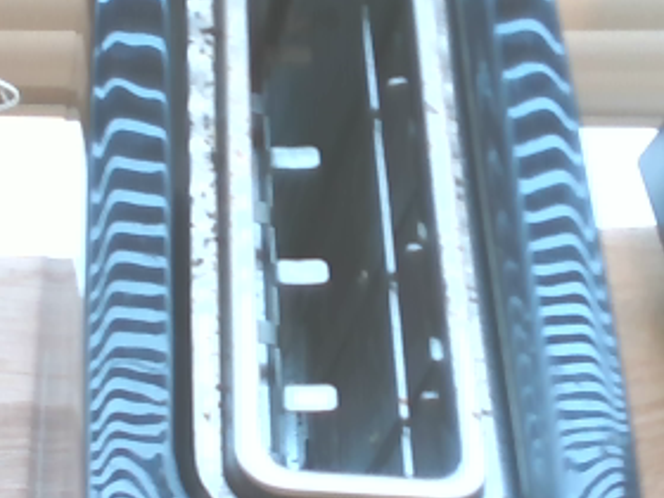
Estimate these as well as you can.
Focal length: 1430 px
In this image, the depth of the surface at (214, 257) is roughly 21 centimeters.
The range from the camera to the surface at (235, 252) is 21 centimeters.
Relative to the camera, the surface at (650, 167) sits at a depth of 41 centimeters.
When the surface at (570, 292) and the surface at (613, 41) are compared by distance to the camera, the closer is the surface at (570, 292).
The actual distance between the surface at (650, 167) and the surface at (235, 252) is close to 23 centimeters.
The surface at (58, 428) and the surface at (613, 41) sit about 21 centimeters from each other.
Comparing the surface at (385, 41) and the surface at (58, 428), the more distant object is the surface at (58, 428).
distance from the surface at (214, 257) to the surface at (570, 292) is roughly 5 centimeters
